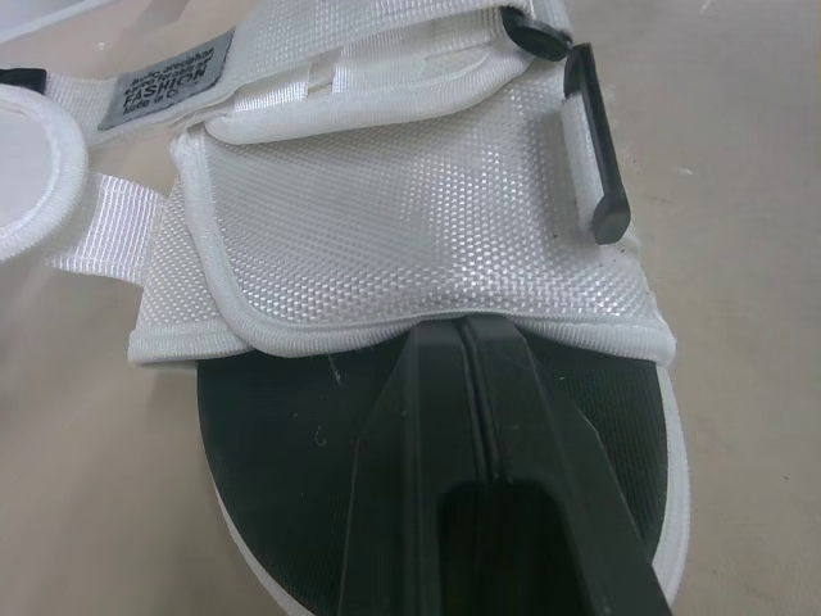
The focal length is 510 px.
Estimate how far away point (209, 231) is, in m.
0.117
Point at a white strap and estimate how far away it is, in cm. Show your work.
Position in the image: (107, 240)
Edge pixels: (93, 274), (119, 178)
Apparent span = √((119 - 93)² + (274 - 178)²) = 99 px
Physical span ≈ 2.4 cm
Distance from the camera = focal length × physical span / apparent span = 510 × 2.4 / 99 = 12.4 cm
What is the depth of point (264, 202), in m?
0.117
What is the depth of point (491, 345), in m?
0.072
